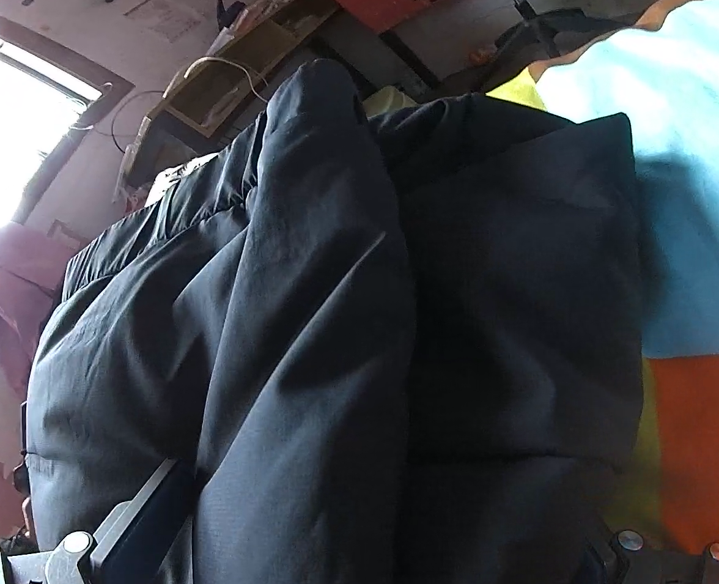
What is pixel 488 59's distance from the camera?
4.184 ft

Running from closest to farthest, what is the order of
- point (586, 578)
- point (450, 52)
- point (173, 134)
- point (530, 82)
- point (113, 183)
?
point (586, 578)
point (530, 82)
point (173, 134)
point (113, 183)
point (450, 52)

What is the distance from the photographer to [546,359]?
0.079 m

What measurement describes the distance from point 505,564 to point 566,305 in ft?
0.200

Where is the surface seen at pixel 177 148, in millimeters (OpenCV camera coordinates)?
(-414, -349, 762)

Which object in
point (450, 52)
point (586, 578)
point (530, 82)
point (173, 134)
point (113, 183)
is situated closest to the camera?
point (586, 578)

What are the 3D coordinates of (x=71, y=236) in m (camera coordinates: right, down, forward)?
(-0.806, -0.197, 0.835)

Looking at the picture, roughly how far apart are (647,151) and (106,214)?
1172 millimetres

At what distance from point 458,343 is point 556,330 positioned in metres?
0.025

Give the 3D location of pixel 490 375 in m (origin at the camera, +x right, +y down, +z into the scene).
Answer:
(0.031, 0.019, 0.084)

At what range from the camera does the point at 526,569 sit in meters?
0.057

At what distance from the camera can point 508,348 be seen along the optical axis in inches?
3.27

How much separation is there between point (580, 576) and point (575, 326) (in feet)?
0.199

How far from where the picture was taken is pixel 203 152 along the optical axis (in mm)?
770

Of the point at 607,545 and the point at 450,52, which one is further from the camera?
the point at 450,52

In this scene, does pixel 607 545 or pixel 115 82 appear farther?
pixel 115 82

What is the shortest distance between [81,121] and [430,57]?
54.37 inches

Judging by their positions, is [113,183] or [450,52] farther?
[450,52]

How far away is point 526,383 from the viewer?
0.078 m

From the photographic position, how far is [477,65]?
4.398ft

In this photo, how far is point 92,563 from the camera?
0.052 m

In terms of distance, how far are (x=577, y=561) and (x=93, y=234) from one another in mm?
1172

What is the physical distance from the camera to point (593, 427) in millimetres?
72
